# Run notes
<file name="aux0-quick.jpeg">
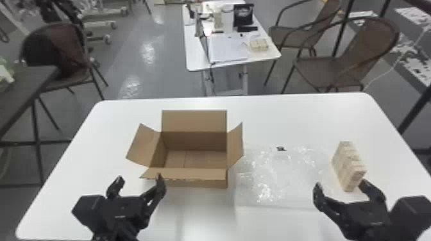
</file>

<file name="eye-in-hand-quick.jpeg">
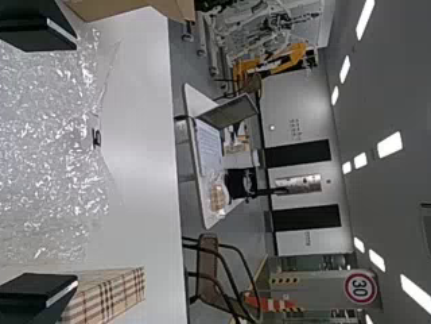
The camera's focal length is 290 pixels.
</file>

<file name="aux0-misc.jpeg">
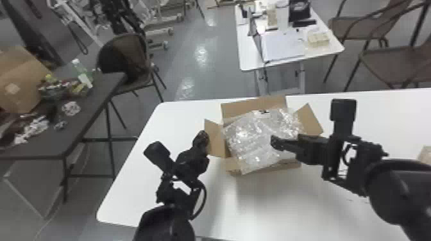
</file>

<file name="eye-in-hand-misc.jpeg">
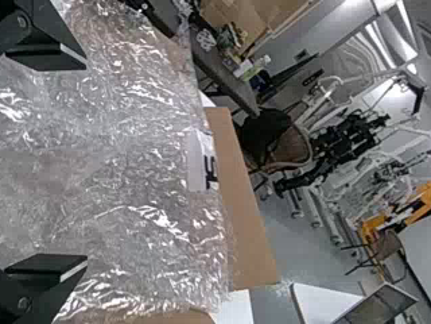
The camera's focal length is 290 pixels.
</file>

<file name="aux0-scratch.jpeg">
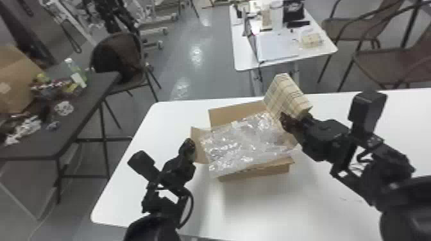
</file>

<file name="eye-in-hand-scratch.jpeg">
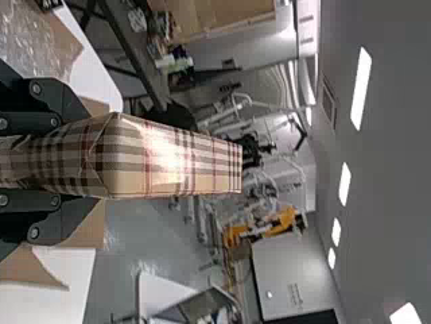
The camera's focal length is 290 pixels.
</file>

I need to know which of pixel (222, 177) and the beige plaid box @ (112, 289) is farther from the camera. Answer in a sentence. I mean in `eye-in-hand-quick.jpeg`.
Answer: Pixel (222, 177) is farther.
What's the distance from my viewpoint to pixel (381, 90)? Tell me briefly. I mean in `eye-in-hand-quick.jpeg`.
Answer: Approximately 4.93 m.
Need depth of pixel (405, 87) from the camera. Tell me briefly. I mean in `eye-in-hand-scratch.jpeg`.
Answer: 2.88 m.
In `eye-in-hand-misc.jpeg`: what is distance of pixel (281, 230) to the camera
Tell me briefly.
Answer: 3.04 m, roughly.
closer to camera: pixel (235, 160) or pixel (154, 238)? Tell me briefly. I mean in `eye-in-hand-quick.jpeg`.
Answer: Pixel (154, 238), by the look of it.
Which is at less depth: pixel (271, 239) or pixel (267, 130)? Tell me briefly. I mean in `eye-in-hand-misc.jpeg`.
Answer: Closer: pixel (267, 130)
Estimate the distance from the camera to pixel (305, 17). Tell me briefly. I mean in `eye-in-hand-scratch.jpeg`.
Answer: Around 3.91 m.
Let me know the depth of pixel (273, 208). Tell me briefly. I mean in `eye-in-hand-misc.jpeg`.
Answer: Maybe 3.15 m.
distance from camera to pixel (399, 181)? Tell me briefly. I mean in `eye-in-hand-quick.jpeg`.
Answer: Looks like 4.68 m.
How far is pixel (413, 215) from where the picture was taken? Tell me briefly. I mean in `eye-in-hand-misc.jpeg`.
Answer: Roughly 5.40 m.
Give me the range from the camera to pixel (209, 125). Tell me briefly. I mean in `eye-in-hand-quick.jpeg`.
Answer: Roughly 1.37 m.
